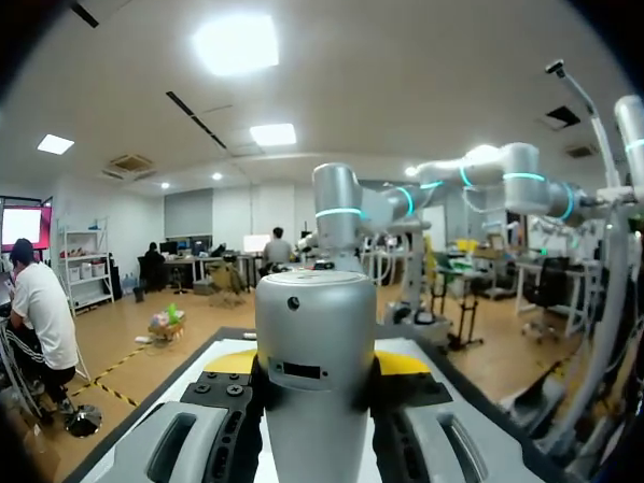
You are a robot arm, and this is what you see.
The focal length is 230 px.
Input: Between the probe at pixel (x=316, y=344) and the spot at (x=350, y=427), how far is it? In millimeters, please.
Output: Approximately 44 millimeters
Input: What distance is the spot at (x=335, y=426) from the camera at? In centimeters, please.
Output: Approximately 6.7 centimeters
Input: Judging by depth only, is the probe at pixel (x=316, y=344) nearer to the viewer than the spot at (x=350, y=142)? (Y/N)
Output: Y
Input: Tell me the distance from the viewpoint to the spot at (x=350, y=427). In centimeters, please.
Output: Approximately 7.0 centimeters
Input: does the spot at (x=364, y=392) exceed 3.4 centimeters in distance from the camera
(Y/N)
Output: Y
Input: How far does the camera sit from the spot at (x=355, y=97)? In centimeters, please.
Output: Approximately 218.9 centimeters
